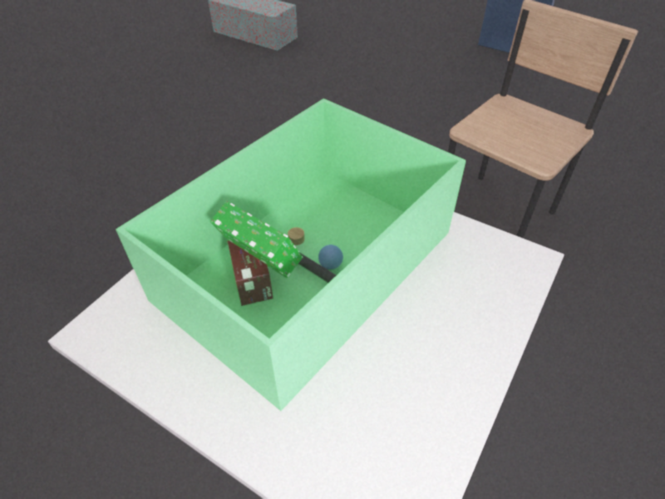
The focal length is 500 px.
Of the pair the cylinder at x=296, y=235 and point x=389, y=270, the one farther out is the cylinder at x=296, y=235.
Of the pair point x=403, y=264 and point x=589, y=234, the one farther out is point x=589, y=234.
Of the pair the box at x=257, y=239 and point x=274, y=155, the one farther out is point x=274, y=155.
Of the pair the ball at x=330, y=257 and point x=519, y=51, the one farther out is point x=519, y=51.
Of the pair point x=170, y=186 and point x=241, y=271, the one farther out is point x=170, y=186.
